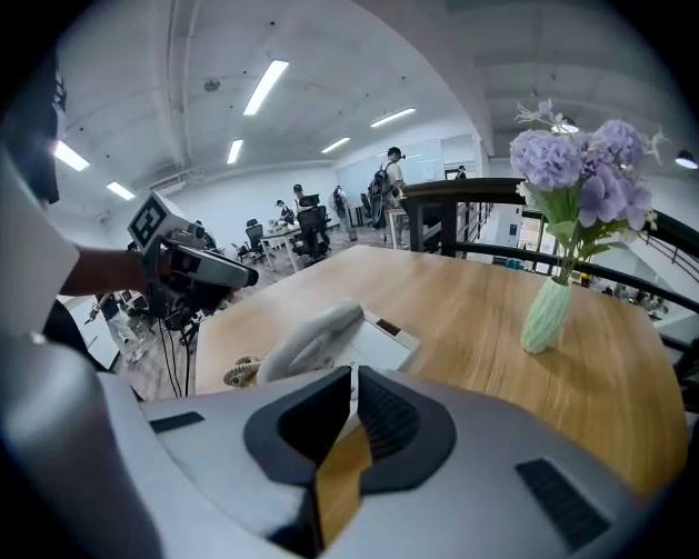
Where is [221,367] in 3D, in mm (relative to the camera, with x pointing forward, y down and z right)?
(297, 195, -287)

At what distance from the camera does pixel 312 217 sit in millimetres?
2278

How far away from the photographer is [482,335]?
0.795 ft

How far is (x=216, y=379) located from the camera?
0.875 feet

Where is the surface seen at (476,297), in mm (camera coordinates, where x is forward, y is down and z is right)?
(332, 40, 294)

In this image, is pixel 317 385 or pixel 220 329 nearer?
pixel 317 385

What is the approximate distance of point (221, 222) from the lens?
12.869ft

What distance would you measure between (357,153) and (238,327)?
6.267 metres

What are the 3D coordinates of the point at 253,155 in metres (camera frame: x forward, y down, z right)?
(3.928, -3.686, -2.835)

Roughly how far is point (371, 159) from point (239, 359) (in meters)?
6.120

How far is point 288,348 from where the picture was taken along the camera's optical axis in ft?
0.762

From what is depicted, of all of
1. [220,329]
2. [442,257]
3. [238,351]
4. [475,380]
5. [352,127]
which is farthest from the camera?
[352,127]

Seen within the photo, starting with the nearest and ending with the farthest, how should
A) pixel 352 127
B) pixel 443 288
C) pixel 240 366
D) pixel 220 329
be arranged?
pixel 240 366 < pixel 443 288 < pixel 220 329 < pixel 352 127

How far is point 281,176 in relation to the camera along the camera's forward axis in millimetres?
4623

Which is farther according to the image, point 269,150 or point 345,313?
point 269,150

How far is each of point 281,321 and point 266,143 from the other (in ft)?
19.080

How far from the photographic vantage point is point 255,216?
174.89 inches

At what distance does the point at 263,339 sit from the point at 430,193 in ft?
2.307

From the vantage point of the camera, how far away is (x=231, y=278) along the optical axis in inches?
6.10

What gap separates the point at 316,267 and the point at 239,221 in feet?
16.042

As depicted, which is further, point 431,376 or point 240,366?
point 240,366

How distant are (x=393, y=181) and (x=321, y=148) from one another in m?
4.179

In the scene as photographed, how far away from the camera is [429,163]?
3913 millimetres
